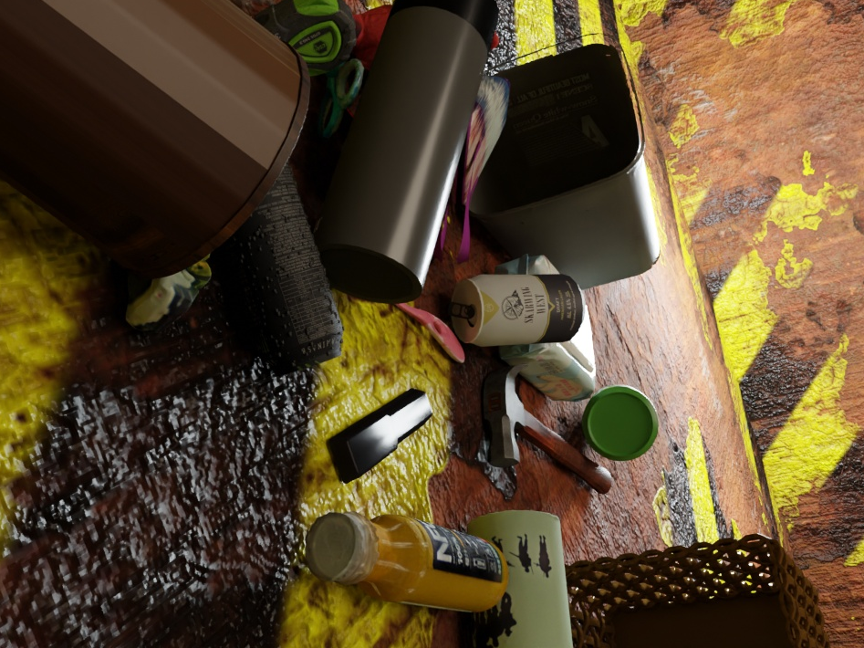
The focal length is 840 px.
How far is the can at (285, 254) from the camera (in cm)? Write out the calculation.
Endpoints: (277, 177), (337, 356)
Physical span ≈ 11.2 cm
Apparent span = √((337 − 277)² + (356 − 177)²) = 189 px
Distance from the camera = focal length × physical span / apparent span = 840 × 11.2 / 189 = 49.8 cm
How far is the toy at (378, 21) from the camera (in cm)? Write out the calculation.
Endpoints: (352, 57), (497, 32)
Physical span ≈ 12.8 cm
Apparent span = √((497 − 352)² + (57 − 32)²) = 147 px
Distance from the camera = focal length × physical span / apparent span = 840 × 12.8 / 147 = 73.1 cm
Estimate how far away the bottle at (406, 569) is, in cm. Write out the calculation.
Endpoints: (305, 540), (507, 580)
Physical span ≈ 13.4 cm
Apparent span = √((507 − 305)² + (580 − 540)²) = 206 px
Distance from the camera = focal length × physical span / apparent span = 840 × 13.4 / 206 = 54.6 cm
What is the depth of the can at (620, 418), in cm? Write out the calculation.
Endpoints: (581, 424), (659, 424)
Physical span ≈ 9.1 cm
Apparent span = 659 − 581 = 78 px
Distance from the camera = focal length × physical span / apparent span = 840 × 9.1 / 78 = 98.0 cm
